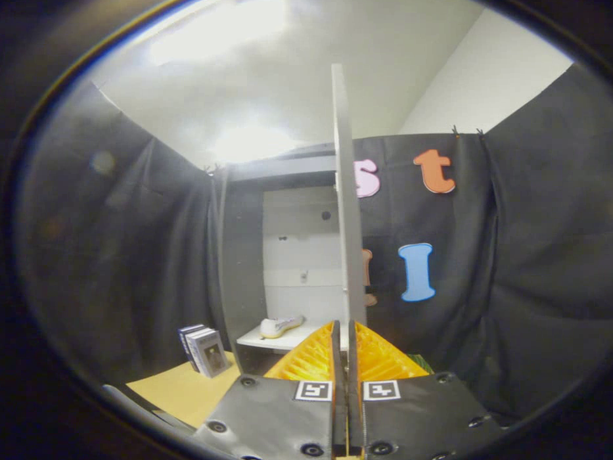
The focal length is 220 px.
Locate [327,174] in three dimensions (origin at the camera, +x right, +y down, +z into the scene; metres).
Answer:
(0.063, -0.206, 0.673)

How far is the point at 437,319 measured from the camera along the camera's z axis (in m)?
0.767

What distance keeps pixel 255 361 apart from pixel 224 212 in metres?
0.573

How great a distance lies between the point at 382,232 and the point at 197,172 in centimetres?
111.2

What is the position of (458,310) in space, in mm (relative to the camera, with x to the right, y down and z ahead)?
(673, 427, 736)

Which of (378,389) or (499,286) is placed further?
(499,286)

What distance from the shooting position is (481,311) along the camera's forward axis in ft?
2.236

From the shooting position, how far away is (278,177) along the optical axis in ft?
2.248

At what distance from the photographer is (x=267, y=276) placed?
83.8cm

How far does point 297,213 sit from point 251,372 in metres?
0.716

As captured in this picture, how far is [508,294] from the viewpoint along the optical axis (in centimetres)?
54.8

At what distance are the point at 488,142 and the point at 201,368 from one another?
1.795 meters

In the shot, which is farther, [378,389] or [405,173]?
[405,173]

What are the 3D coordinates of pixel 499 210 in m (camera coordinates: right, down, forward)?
(0.835, -0.111, 0.661)

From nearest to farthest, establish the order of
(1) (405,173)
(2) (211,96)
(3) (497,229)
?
(3) (497,229) → (1) (405,173) → (2) (211,96)

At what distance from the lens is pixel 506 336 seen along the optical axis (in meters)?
0.491

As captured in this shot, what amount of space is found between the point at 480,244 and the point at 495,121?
78.6 cm

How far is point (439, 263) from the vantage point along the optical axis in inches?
31.61

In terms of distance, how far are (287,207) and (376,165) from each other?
1.688ft

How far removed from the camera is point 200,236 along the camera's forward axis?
115.4 cm

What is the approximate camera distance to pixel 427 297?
80.2 centimetres

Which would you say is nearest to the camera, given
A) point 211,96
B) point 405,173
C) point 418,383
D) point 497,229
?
point 418,383
